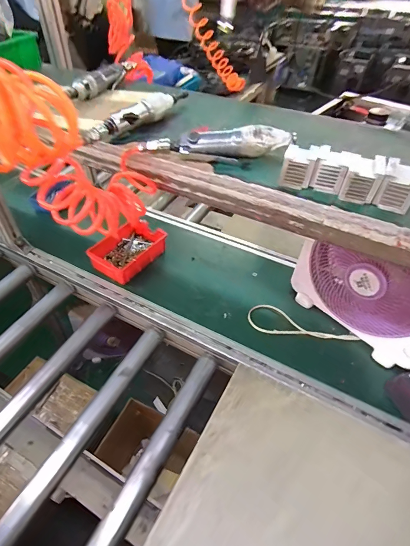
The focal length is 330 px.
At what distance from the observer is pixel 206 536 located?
506mm

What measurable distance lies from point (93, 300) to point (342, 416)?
2.157ft

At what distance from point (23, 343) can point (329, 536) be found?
106.1 cm

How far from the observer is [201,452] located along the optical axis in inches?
23.24

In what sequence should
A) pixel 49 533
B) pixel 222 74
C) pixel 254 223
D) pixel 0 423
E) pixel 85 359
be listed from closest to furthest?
pixel 0 423 < pixel 49 533 < pixel 254 223 < pixel 85 359 < pixel 222 74

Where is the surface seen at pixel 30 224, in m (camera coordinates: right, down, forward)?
(-0.548, -0.153, 0.994)

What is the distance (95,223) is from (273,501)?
0.54 meters

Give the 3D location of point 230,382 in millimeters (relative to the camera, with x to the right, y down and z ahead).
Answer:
(52, 228, 681)

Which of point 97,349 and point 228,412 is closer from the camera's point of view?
point 228,412

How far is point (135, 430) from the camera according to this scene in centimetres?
101.3

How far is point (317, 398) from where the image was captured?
0.67m

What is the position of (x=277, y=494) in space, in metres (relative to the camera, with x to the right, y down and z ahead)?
(0.120, 0.372, 0.552)

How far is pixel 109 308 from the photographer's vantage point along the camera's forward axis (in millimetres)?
813

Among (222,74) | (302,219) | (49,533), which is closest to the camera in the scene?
(302,219)

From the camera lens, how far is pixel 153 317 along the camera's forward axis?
0.81m

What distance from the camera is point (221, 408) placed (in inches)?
25.42

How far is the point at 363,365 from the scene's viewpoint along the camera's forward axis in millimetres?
740

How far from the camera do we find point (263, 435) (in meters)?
0.60

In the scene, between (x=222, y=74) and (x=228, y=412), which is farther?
(x=222, y=74)

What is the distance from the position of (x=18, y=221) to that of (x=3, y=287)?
0.22 m

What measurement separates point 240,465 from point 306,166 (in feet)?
1.65

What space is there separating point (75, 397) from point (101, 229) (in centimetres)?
76.5

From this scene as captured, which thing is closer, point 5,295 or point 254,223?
point 5,295
